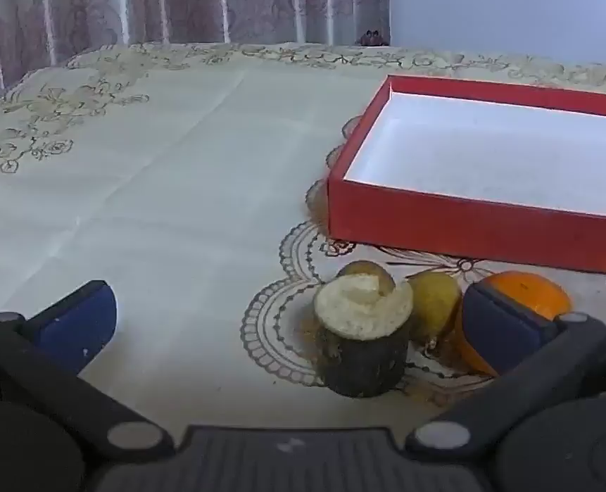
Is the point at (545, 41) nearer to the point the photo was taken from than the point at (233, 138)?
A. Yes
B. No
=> B
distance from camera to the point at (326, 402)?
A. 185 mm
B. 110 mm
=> A
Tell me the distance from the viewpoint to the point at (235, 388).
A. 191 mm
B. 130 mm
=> A
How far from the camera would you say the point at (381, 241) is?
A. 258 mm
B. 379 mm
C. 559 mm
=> A
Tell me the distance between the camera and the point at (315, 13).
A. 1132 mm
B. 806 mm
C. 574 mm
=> A
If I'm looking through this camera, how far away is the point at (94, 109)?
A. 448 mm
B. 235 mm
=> A
